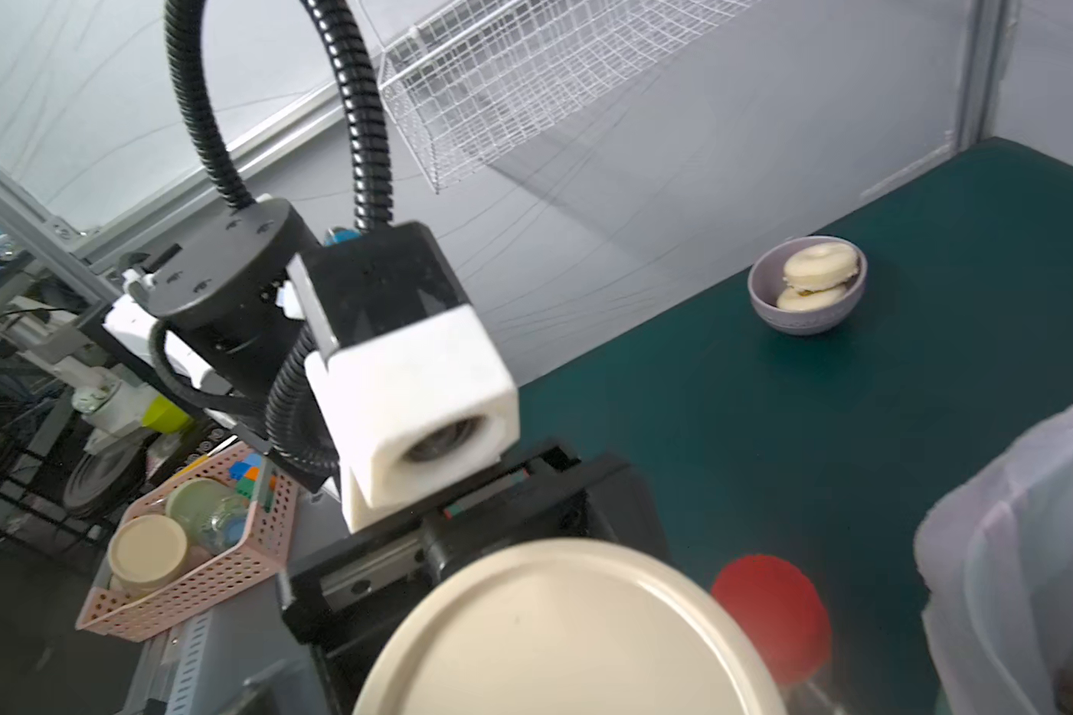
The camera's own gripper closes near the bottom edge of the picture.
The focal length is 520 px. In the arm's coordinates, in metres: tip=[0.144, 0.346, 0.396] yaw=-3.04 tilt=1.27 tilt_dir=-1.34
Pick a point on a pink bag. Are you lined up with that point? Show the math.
Pink bag: pixel (1045, 489)
Where the gripper would land if it went straight down: (529, 713)
Offset right in the picture ≈ 0.161 m
Offset up in the picture ≈ 0.089 m
Picture right, in the arm's axes = (cos(yaw), sin(yaw)) = (cos(-3.04), sin(-3.04)) = (-0.995, -0.101)
Picture up, in the arm's axes = (-sin(yaw), cos(yaw)) = (0.101, -0.995)
Move = offset right × picture right + offset up × picture up = 0.161 × (-0.995, -0.101) + 0.089 × (0.101, -0.995) = (-0.151, -0.105) m
Target = tip + move = (0.144, 0.346) + (-0.151, -0.105) = (-0.007, 0.241) m
Distance to move = √((-0.151)² + (-0.105)²) = 0.184 m
Lined up (within 0.02 m)? 0.184 ≥ 0.02, so no
